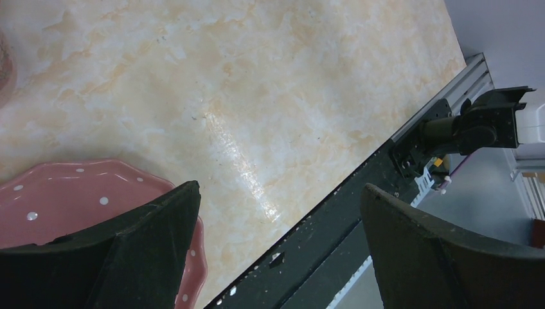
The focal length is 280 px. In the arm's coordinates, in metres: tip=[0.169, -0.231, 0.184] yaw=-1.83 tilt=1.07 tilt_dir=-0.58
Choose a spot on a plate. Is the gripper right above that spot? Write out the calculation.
Plate: at (65, 196)
Where the gripper would land: (197, 188)
Error right in the picture: about -0.114 m
Error up in the picture: about -0.007 m
Picture right, in the arm's axes = (cos(yaw), sin(yaw)) = (cos(-1.83), sin(-1.83)) = (-0.256, -0.967)
Picture up, in the arm's axes = (-sin(yaw), cos(yaw)) = (0.967, -0.256)
Move = error right * picture right + error up * picture up = -0.114 * (-0.256, -0.967) + (-0.007) * (0.967, -0.256) = (0.022, 0.112) m
Target = tip + move = (0.169, -0.231) + (0.022, 0.112) = (0.191, -0.119) m
Length of the move = sqrt(0.022^2 + 0.112^2) = 0.114 m
Lined up (within 0.02 m)? 0.114 >= 0.02, so no
